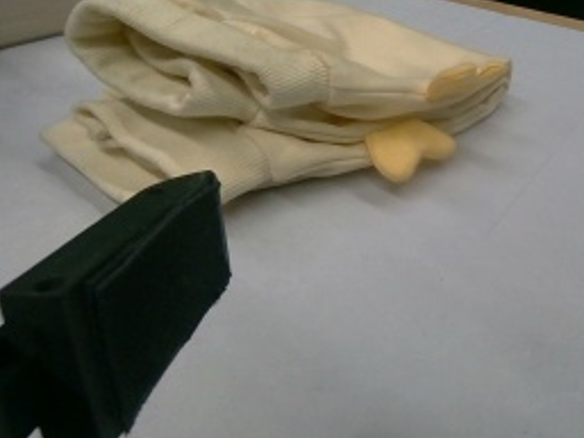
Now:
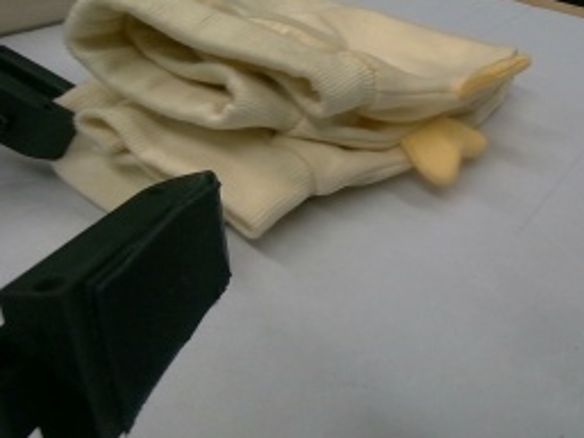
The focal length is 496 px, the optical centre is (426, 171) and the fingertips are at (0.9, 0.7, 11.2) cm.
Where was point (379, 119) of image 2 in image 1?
[341, 115]
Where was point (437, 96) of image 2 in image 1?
[399, 96]
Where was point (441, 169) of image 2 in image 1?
[396, 165]
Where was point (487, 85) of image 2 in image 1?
[453, 90]
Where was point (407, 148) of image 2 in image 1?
[368, 144]
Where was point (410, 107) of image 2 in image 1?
[370, 105]
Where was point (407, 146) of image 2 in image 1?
[369, 142]
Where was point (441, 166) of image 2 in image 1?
[397, 163]
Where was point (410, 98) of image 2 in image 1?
[367, 96]
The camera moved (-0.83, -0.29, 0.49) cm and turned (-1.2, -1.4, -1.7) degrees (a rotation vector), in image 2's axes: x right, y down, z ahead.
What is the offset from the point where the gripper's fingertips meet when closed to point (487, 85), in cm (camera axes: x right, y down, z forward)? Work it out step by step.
Same point in image 1: (453, 90)
Lens distortion: small
Without the rotation = (453, 90) rotated by (1.2, 1.4, 1.7) degrees = (468, 80)
Disparity in x = 468 − 487 = -19 px
Pixels from centre = 468 − 426 = 42 px
Depth = (focal length × move right − pixels from centre × move ahead) ÷ disparity = (496 × (-0.83) − 42 × 0.49) ÷ (-19) = (-411.68 − 20.58) ÷ (-19) = -432.26 ÷ (-19) = 22.8 cm
Right of the camera = (x − centre x) × depth ÷ focal length = (487 − 426) × 22.8 ÷ 496 = 2.8 cm
Down from the camera = (y − centre y) × depth ÷ focal length = (85 − 171) × 22.8 ÷ 496 = -4.0 cm
From the fingertips = (right, down, depth) − fingertips = (2.8, -4.0, 22.8) − (0.9, 0.7, 11.2) = (1.9, -4.7, 11.6) cm
Between the fingers? no
